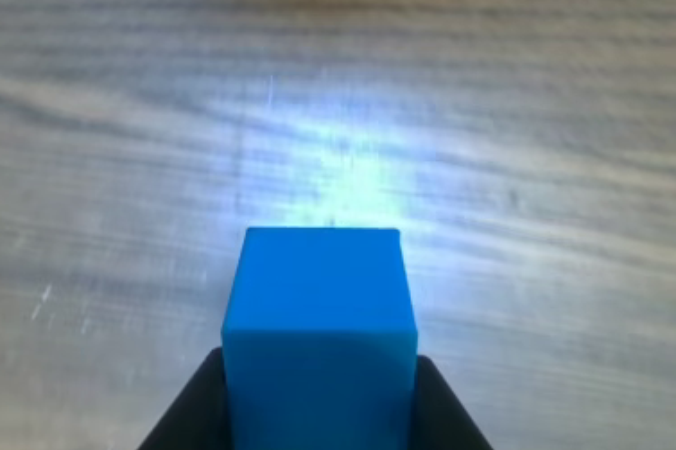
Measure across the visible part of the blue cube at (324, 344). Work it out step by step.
Actual span ≈ 2.5 cm
Edges: (223, 344), (415, 344)
Apparent span = 415 − 223 = 192 px
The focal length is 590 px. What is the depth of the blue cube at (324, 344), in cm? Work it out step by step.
Depth = focal length × actual span / apparent span = 590 × 2.5 / 192 = 7.7 cm
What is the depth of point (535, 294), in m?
0.222
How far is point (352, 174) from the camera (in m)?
0.207
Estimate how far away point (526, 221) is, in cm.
21.1
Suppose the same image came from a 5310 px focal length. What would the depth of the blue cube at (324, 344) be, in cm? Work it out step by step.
Depth = focal length × actual span / apparent span = 5310 × 2.5 / 192 = 69.1 cm
